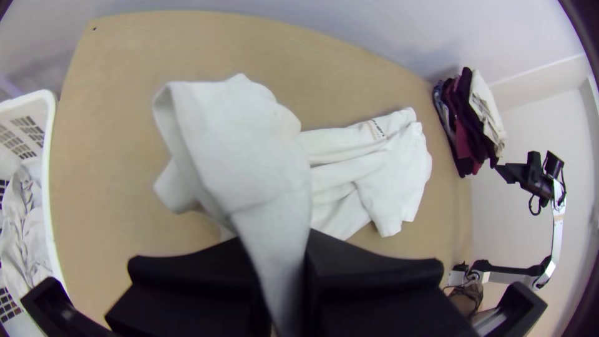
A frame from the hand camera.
1. Which is the more distant of pixel x=376, y=156 and pixel x=118, y=202?
Pixel x=376, y=156.
2. Compute the depth of pixel x=404, y=25 in camera coordinates. Give it in inches.
About 15.3 inches.
3. What's farther from the viewpoint: pixel x=440, y=208 or pixel x=336, y=223?
Pixel x=440, y=208.
4. Quick one: depth of pixel x=143, y=29 in inches?
About 8.9 inches.
5. I want to know how far pixel x=436, y=134 is from the camera. Give it in inches.
About 20.9 inches.
6. How far do you reckon pixel x=376, y=156 is from pixel x=440, y=208 in inches?
About 14.0 inches.
